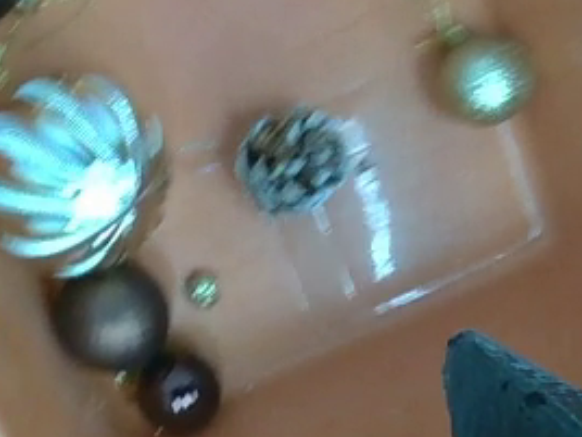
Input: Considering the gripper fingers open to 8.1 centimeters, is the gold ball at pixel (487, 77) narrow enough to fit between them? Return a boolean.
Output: True
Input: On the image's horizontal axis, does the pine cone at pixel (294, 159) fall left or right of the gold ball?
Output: Left
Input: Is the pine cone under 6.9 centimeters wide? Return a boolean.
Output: True
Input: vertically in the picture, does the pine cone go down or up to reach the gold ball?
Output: Up
